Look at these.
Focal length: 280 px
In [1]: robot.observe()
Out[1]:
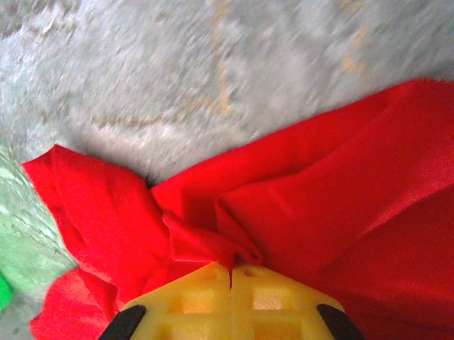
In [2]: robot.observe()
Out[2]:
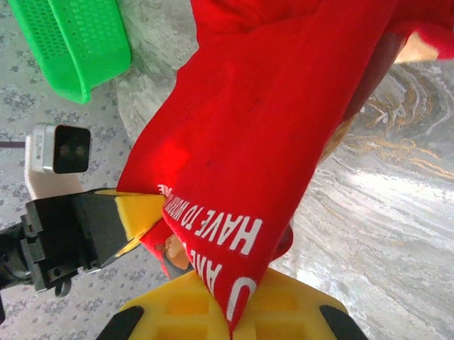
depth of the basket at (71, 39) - 35.0 cm
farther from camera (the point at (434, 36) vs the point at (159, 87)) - the point at (159, 87)
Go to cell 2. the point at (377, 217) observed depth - 23.8 cm
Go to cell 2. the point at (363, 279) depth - 28.0 cm
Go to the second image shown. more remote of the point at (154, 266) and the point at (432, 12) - the point at (154, 266)
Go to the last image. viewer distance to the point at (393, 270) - 24.9 cm
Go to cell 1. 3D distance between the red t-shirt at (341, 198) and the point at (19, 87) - 17.1 cm
